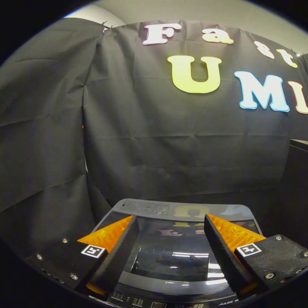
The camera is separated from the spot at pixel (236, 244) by 2.7 inches.
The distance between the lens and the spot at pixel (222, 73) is 25.2 inches.
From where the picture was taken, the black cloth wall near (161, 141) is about 28.8 inches away.
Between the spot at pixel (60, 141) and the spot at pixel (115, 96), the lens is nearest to the spot at pixel (60, 141).
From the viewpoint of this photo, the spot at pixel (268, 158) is 25.1 inches away.
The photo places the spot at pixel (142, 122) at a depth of 28.3 inches.
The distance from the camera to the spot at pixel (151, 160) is 29.4 inches.
